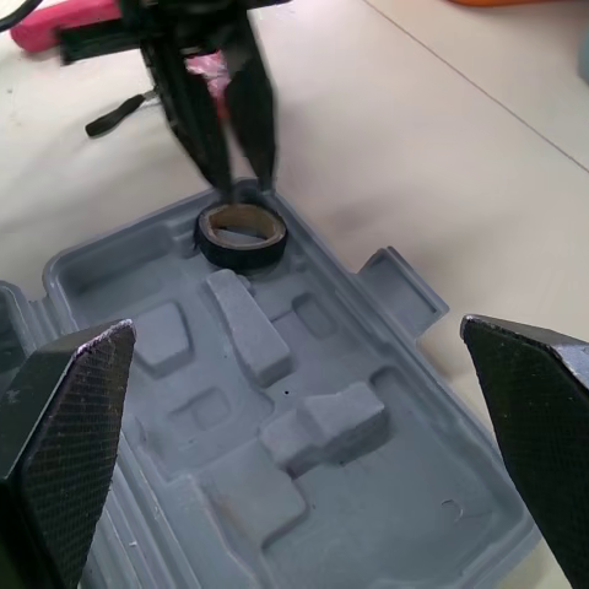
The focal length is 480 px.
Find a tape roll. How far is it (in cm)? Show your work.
Location: (241, 252)
Edges: (194, 237), (286, 237)
Size in the image = 286 - 194 = 92 px
Actual size ≈ 4.5 cm
Distance = focal length · actual size / size in the image = 480 · 4.5 / 92 = 23.5 cm
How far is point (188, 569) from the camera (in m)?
0.156
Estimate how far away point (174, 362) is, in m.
0.206
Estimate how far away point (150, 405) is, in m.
0.196
